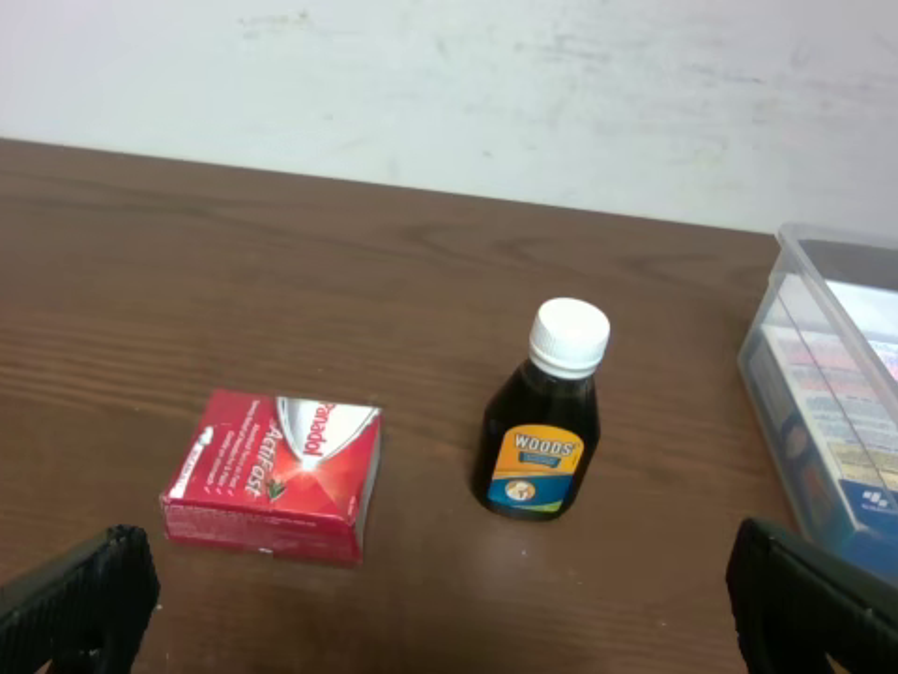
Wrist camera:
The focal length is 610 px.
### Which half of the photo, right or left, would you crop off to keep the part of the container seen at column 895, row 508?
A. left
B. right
A

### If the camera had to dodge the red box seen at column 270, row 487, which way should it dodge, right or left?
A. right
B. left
A

